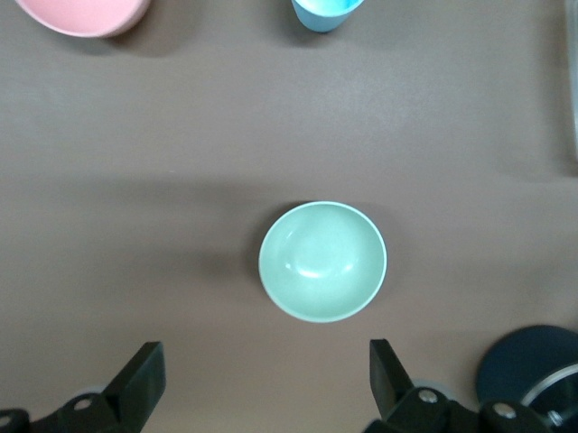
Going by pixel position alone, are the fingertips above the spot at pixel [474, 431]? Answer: yes
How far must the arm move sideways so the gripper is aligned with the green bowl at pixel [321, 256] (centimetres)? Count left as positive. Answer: -4.9
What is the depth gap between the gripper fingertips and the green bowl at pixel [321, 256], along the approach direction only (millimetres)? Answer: 247
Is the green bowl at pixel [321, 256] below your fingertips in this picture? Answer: no
